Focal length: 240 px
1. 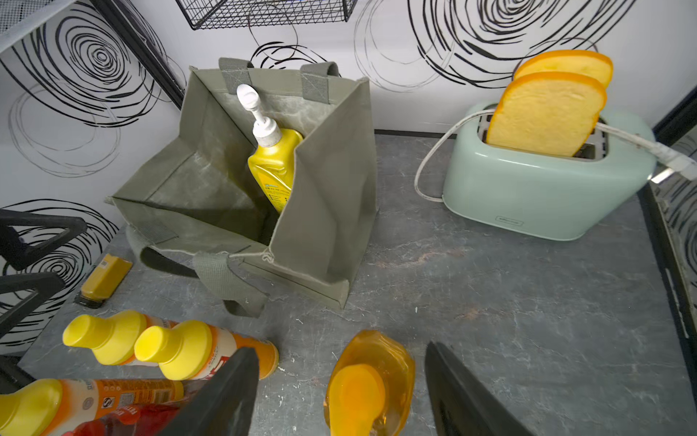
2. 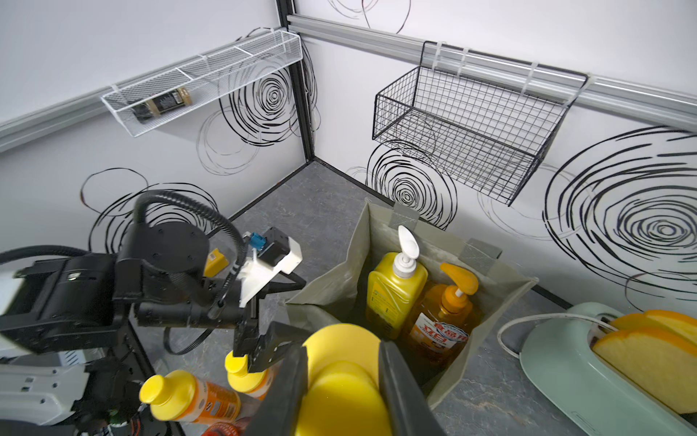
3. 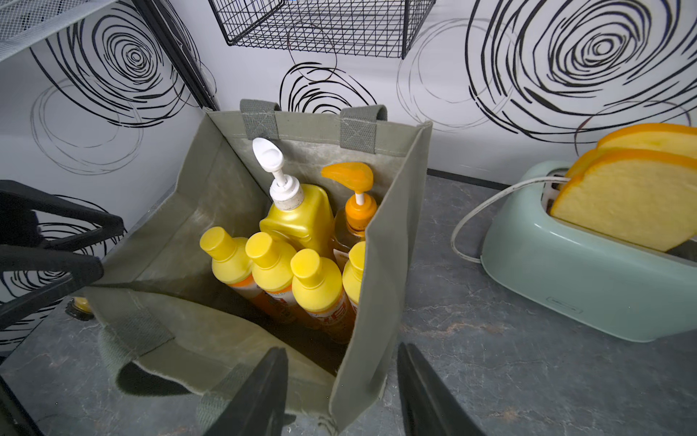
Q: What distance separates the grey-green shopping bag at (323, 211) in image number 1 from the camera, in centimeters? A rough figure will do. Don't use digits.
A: Thirty-one centimetres.
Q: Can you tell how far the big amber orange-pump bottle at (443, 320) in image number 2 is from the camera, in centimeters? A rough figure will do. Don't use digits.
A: Thirty-eight centimetres.
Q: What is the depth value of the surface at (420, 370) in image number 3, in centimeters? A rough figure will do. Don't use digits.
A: Eight centimetres.
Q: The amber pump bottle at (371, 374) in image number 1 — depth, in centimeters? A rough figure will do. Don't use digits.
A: Sixteen centimetres.
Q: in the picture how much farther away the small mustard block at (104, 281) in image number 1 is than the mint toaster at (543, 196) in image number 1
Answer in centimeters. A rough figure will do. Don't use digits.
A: Nineteen centimetres.
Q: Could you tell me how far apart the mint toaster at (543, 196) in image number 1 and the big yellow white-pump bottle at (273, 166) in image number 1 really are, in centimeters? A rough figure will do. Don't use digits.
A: Thirty-eight centimetres.
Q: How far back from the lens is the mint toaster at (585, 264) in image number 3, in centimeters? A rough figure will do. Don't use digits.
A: Twenty-eight centimetres.
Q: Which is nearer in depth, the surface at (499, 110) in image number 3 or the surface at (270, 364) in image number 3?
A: The surface at (270, 364) in image number 3.
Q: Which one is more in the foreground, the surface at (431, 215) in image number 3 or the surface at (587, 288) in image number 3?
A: The surface at (587, 288) in image number 3.
